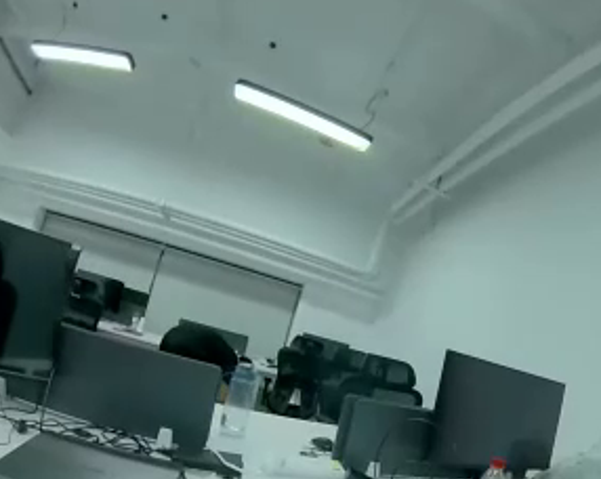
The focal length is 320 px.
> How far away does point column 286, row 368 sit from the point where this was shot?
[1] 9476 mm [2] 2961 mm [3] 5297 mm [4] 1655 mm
2
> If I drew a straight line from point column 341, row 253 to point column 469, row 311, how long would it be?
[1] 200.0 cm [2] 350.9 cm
1
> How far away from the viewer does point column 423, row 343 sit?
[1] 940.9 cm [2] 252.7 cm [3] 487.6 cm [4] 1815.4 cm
2
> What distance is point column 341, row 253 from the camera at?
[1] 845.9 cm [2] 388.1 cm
2
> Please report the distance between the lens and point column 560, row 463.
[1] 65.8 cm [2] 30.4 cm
1
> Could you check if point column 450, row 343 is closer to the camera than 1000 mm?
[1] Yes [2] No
2
